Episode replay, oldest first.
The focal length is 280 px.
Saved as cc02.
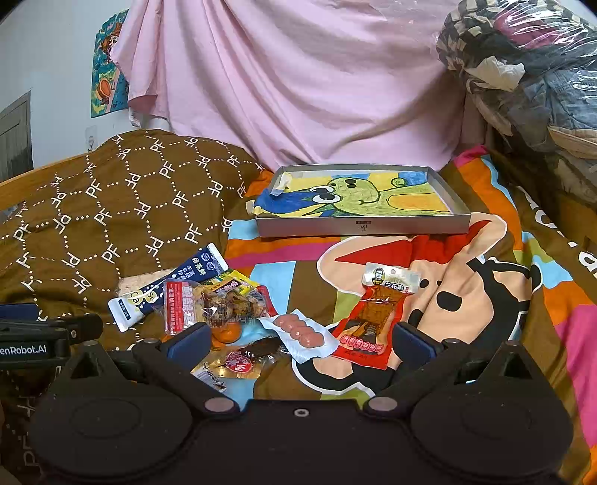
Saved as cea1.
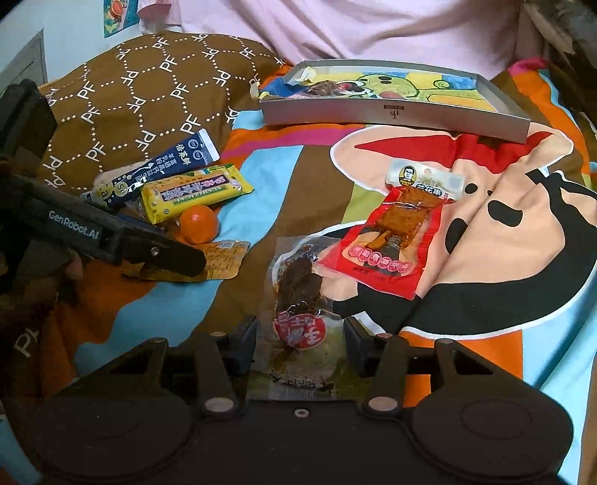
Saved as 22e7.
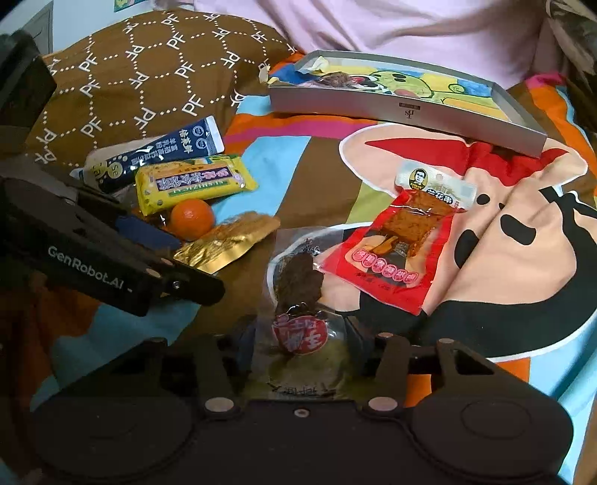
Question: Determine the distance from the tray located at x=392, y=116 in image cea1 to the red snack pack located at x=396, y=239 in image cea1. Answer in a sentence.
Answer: The tray located at x=392, y=116 in image cea1 and the red snack pack located at x=396, y=239 in image cea1 sit about 16 cm from each other.

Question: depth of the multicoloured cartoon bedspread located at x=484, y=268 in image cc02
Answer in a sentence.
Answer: Relative to the camera, the multicoloured cartoon bedspread located at x=484, y=268 in image cc02 sits at a depth of 31 cm.

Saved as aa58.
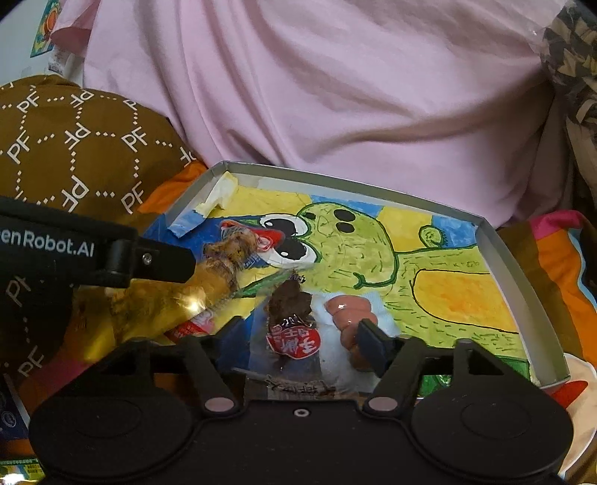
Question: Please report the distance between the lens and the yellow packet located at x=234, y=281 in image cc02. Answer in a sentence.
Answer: By my estimate, the yellow packet located at x=234, y=281 in image cc02 is 37 cm from the camera.

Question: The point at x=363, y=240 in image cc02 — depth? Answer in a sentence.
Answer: Relative to the camera, the point at x=363, y=240 in image cc02 sits at a depth of 42 cm.

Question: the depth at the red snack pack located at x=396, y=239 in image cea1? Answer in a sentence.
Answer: Measured from the camera, the red snack pack located at x=396, y=239 in image cea1 is 22 cm away.

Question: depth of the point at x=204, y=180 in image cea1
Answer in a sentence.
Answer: Looking through the camera, the point at x=204, y=180 in image cea1 is about 26 cm away.

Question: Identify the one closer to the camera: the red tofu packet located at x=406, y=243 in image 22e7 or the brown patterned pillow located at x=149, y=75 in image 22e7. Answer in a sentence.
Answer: Between the red tofu packet located at x=406, y=243 in image 22e7 and the brown patterned pillow located at x=149, y=75 in image 22e7, the one that comes first in depth is the red tofu packet.

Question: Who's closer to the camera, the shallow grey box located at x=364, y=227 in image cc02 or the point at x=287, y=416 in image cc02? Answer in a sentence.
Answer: Of the two, the shallow grey box located at x=364, y=227 in image cc02 and the point at x=287, y=416 in image cc02, the one nearest the camera is the point at x=287, y=416 in image cc02.

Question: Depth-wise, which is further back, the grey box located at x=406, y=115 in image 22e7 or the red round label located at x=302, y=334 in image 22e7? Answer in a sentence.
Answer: Seen from the camera, of the grey box located at x=406, y=115 in image 22e7 and the red round label located at x=302, y=334 in image 22e7 the further one is the grey box.

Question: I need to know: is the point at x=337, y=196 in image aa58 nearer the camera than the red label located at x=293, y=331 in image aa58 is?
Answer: no

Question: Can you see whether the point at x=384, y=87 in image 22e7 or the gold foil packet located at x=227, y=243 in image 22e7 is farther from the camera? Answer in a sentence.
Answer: Measured from the camera, the farther of the point at x=384, y=87 in image 22e7 and the gold foil packet located at x=227, y=243 in image 22e7 is the point at x=384, y=87 in image 22e7.

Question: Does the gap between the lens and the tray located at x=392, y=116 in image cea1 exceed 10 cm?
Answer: yes

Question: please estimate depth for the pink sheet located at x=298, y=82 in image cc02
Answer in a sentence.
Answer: Relative to the camera, the pink sheet located at x=298, y=82 in image cc02 sits at a depth of 56 cm.

